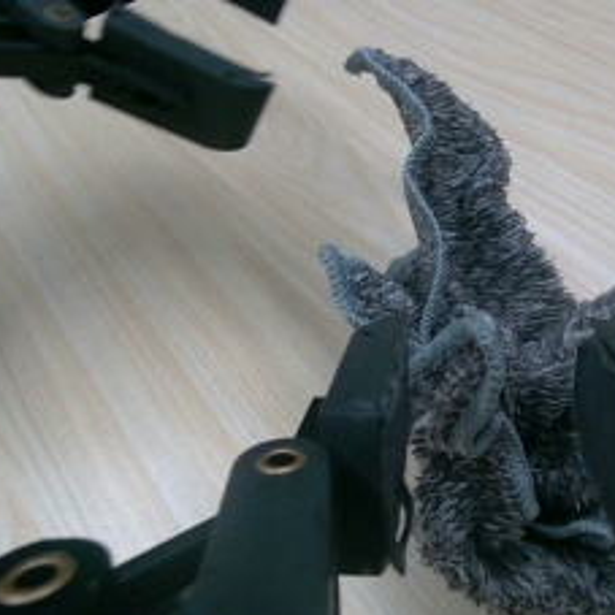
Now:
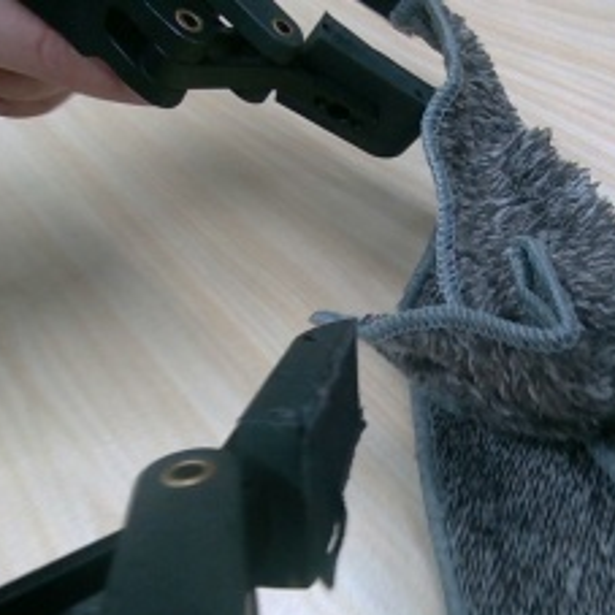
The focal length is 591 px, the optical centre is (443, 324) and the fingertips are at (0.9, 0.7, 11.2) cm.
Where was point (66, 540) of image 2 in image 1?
out of view
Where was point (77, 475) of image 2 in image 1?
[3, 483]
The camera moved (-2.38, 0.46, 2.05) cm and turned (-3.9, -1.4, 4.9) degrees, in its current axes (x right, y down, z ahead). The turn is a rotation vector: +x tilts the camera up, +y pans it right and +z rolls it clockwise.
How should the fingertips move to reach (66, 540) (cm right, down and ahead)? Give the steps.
Match in image 1: out of view, so can't triangulate
Estimated depth ≈ 17.3 cm
Right of the camera ≈ -11.2 cm
Down from the camera ≈ 6.4 cm
Offset = (right, down, depth) - fingertips = (-11.2, 6.4, 17.3) - (0.9, 0.7, 11.2) = (-12.1, 5.7, 6.1) cm
Would the fingertips close on that exact spot? no
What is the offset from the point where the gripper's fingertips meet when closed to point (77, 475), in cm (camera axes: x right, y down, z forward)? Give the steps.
Match in image 1: (3, 483)
Lens distortion: small
Without the rotation = (3, 483) rotated by (3.9, 1.4, -4.9) degrees = (45, 473)
Disparity in x = 45 - 77 = -32 px
Pixels from centre = 45 - 443 = -398 px
Depth = (focal length · move right - pixels from centre · move ahead) / disparity = (591 · (-2.38) - (-398) · 2.05) / (-32) = (-1406.58 - (-815.9)) / (-32) = -590.68 / (-32) = 18.5 cm
Right of the camera = (x - centre x) · depth / focal length = (77 - 443) · 18.5 / 591 = -11.5 cm
Down from the camera = (y - centre y) · depth / focal length = (475 - 324) · 18.5 / 591 = 4.7 cm
Offset = (right, down, depth) - fingertips = (-11.5, 4.7, 18.5) - (0.9, 0.7, 11.2) = (-12.4, 4.0, 7.3) cm
Would the fingertips close on that exact spot? no
